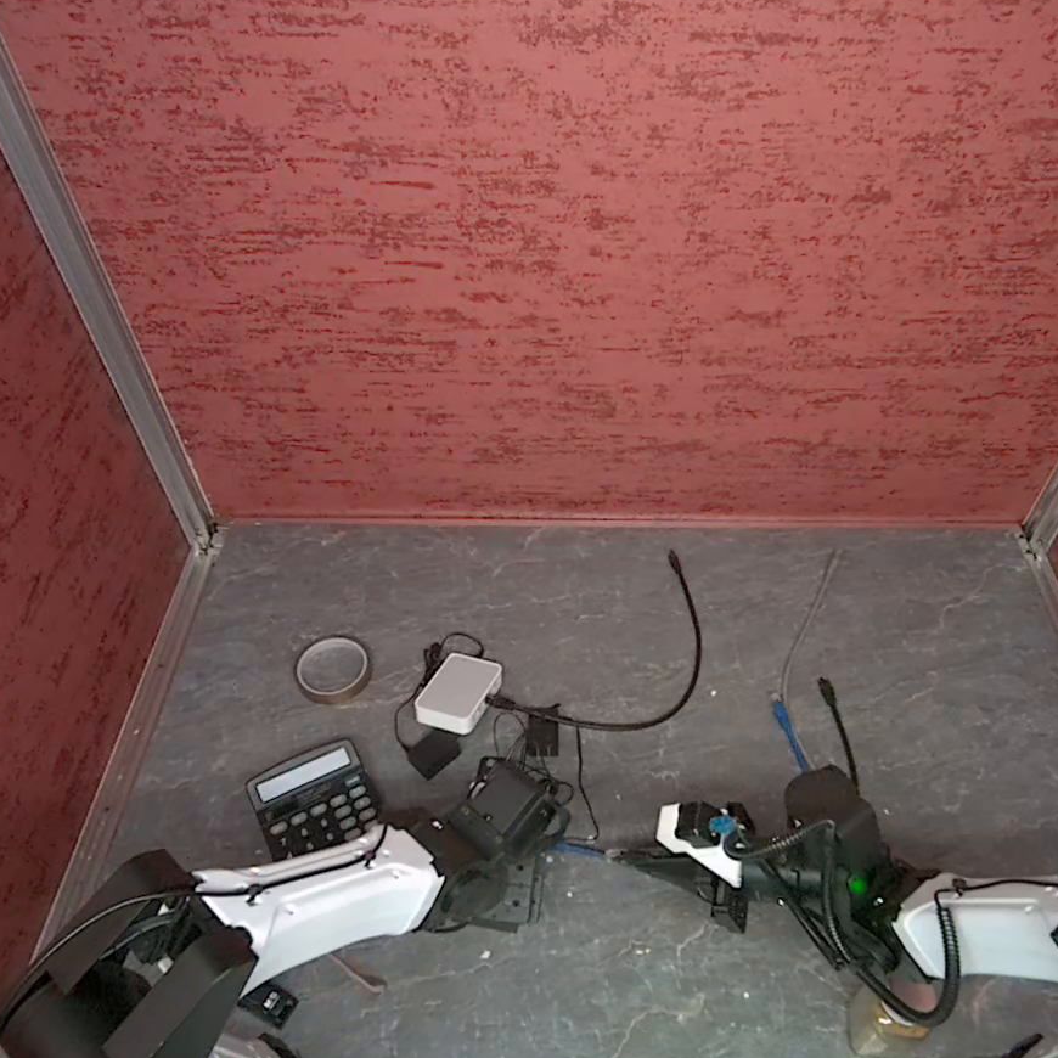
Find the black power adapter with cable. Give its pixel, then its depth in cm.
(432, 755), 99.0 cm
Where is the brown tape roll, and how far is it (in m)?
(331, 668), 1.084 m
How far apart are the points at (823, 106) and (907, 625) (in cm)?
61.3
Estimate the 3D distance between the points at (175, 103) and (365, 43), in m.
0.20
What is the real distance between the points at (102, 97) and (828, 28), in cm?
68.5
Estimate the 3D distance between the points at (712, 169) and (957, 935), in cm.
73.4
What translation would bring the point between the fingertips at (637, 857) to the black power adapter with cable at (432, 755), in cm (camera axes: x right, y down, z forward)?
-22.1, -7.1, 15.5
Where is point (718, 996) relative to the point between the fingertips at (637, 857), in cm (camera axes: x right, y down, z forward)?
7.7, 13.4, 0.5
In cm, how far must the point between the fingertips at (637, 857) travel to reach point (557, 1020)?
16.8
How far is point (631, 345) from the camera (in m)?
1.04
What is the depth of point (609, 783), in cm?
98.2
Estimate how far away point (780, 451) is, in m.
1.18
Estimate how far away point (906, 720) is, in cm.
104.3
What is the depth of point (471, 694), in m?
1.02
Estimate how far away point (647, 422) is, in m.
1.13
